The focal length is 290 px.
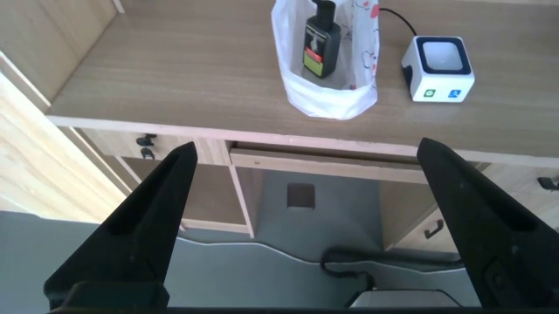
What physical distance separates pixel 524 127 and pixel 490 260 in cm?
55.2

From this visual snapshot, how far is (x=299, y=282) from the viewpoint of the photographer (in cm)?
102.3

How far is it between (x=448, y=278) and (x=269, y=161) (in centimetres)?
85.8

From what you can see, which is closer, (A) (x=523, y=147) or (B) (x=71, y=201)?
(A) (x=523, y=147)

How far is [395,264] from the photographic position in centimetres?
105.1

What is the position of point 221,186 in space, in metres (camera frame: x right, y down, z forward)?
(-0.206, 0.082, 1.077)

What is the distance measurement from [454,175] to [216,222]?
973 mm

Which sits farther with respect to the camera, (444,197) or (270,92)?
(270,92)

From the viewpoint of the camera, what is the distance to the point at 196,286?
1018mm

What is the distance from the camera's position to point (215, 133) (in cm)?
49.6

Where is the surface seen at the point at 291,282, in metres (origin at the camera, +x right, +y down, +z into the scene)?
(0.048, 0.413, 1.023)

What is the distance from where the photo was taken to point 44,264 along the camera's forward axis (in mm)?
1066

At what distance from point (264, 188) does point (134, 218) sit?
1129 mm

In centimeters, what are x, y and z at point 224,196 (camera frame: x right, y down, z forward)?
(-18.9, 11.9, 105.8)

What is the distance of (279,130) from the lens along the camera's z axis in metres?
0.488

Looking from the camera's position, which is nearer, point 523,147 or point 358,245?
point 523,147

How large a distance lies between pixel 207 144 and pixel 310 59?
250 millimetres

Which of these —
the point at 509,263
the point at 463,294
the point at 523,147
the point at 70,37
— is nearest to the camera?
the point at 509,263

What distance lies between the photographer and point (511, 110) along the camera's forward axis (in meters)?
0.518

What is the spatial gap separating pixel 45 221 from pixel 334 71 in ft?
4.117

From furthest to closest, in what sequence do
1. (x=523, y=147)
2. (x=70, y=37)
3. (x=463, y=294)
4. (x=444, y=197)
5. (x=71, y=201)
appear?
(x=463, y=294)
(x=71, y=201)
(x=70, y=37)
(x=523, y=147)
(x=444, y=197)

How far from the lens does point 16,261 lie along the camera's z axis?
107.6 cm

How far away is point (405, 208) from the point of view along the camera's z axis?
889 millimetres
